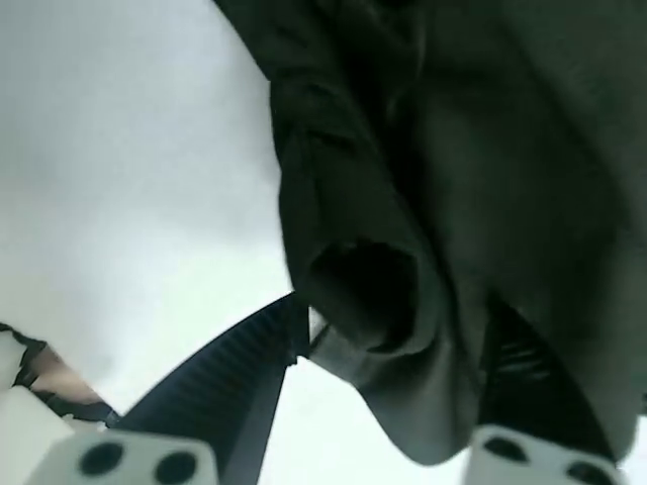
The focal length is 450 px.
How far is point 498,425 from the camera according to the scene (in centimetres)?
8.0

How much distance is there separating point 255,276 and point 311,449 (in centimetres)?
8.4

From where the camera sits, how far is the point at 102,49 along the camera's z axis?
12.2 cm

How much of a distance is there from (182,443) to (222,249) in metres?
0.080

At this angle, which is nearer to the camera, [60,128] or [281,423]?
[60,128]

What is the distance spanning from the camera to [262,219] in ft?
0.458

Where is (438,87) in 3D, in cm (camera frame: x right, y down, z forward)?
(2.5, -3.7, 10.9)

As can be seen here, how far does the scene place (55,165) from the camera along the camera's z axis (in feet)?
0.461

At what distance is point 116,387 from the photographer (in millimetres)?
186

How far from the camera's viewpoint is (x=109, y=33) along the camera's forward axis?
4.71 inches

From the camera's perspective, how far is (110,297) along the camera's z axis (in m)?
0.163

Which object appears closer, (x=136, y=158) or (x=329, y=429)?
(x=136, y=158)

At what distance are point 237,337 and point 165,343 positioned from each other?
73mm

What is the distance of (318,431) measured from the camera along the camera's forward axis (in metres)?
0.182

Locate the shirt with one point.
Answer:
[485,152]

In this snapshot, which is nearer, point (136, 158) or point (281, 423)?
point (136, 158)

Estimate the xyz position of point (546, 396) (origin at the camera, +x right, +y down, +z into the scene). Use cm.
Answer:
(4.2, 3.0, 9.0)

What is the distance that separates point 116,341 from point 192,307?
0.038 meters
